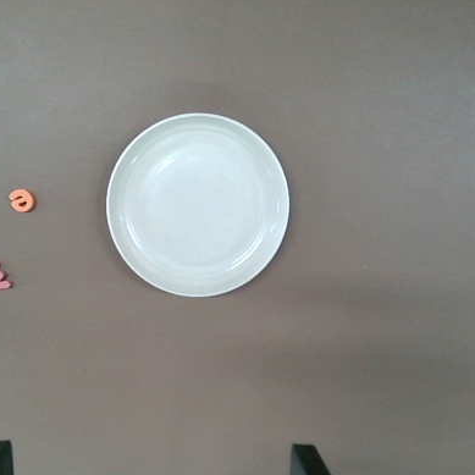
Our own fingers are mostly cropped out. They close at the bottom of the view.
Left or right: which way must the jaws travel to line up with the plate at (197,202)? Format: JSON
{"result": "right"}
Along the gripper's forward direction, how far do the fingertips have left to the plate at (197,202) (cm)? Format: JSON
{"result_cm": 38.3}
